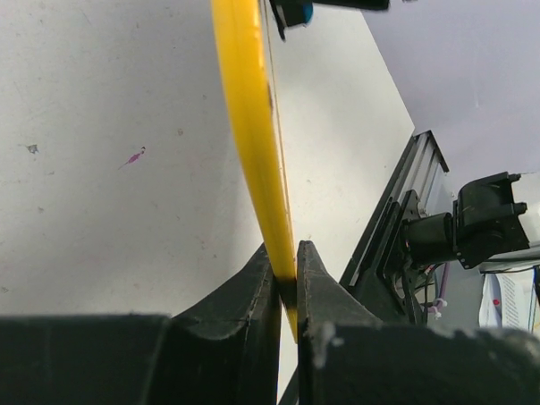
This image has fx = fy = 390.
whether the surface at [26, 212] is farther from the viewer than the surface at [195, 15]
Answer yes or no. No
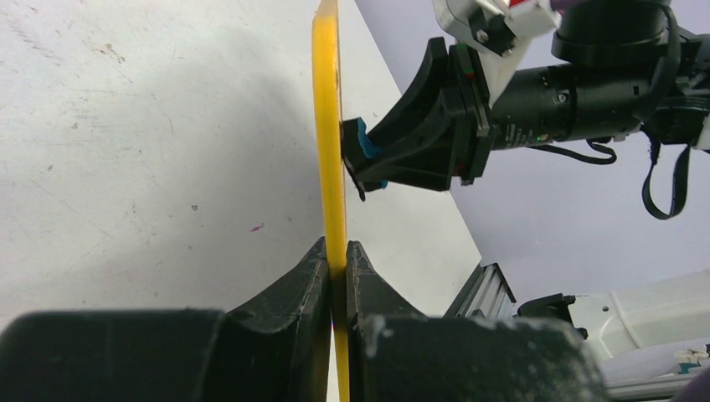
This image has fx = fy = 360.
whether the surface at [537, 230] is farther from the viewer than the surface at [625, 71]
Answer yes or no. Yes
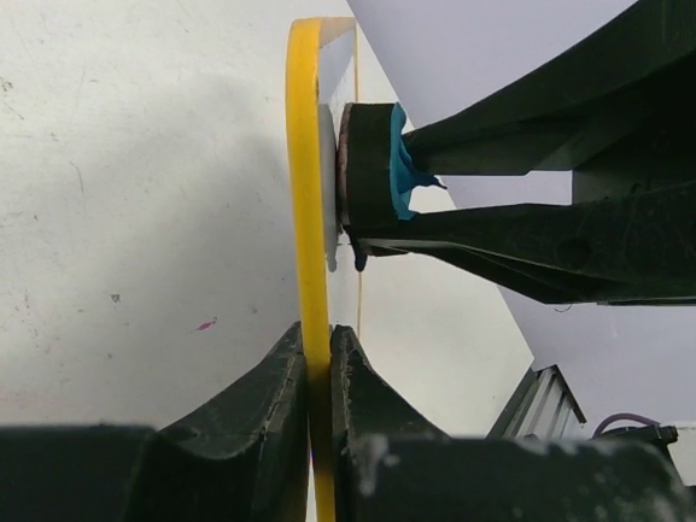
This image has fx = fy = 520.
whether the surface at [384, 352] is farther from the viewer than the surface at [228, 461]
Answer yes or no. Yes
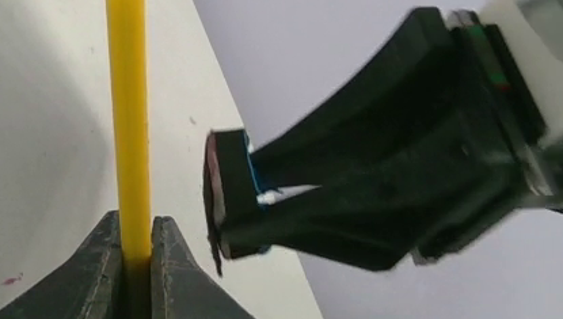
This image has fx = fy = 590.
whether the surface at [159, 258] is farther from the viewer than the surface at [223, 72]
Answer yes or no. No
